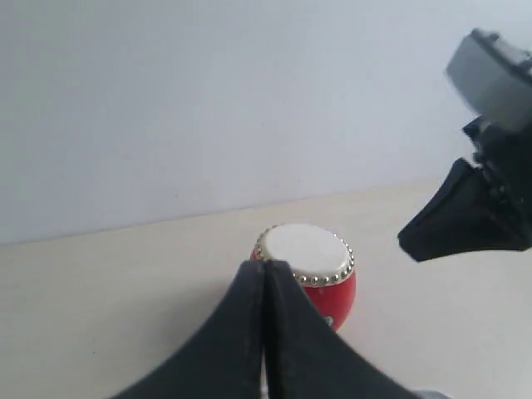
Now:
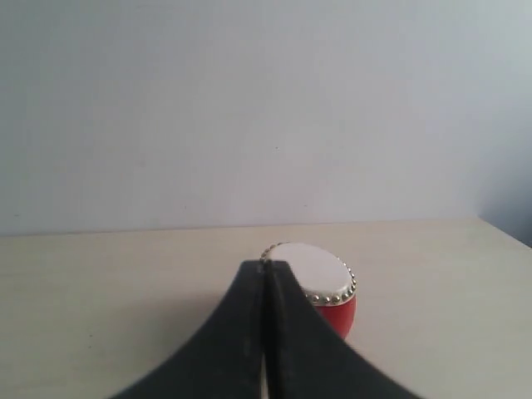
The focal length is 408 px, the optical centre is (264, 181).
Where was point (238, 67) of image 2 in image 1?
[213, 47]
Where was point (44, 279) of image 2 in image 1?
[40, 286]
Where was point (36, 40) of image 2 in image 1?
out of view
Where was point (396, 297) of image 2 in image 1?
[396, 264]
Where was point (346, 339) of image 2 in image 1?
[349, 313]
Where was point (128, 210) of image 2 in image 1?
[118, 206]
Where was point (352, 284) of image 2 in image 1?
[351, 260]
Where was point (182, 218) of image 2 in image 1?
[174, 208]
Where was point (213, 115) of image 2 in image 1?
[193, 101]
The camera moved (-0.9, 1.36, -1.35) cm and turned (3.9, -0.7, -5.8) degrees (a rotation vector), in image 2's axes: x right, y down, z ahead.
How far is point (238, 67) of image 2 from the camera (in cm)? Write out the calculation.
In image 1: (213, 47)
Lens distortion: small
Corrected for the turn = (213, 47) rotated by (-3.9, 0.7, 5.8) degrees = (231, 73)
Shift in x = 231 - 238 = -7 px, too small to triangulate
Estimated depth: about 64.9 cm
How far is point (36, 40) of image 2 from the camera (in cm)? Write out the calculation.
In image 1: out of view, so can't triangulate
Estimated depth: about 53.2 cm
